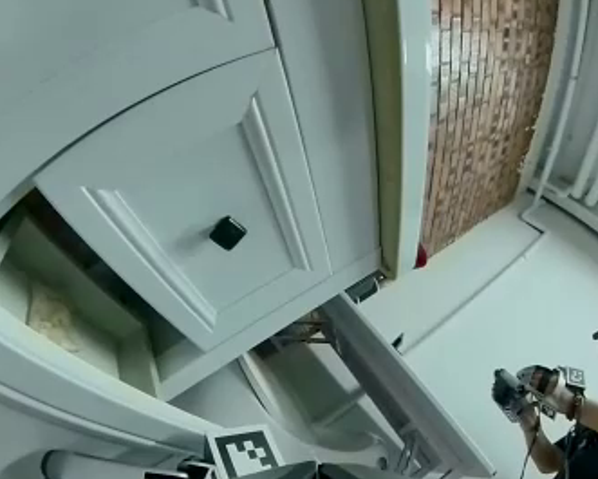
Give me the range from the camera to the spot at pixel (376, 250).
It's 429 mm away.
Need to know how much deeper the spot at pixel (452, 335) is than the spot at pixel (237, 138).
868 mm, approximately.
How far is the spot at pixel (242, 356) from where the picture was taken?
About 652 mm from the camera.
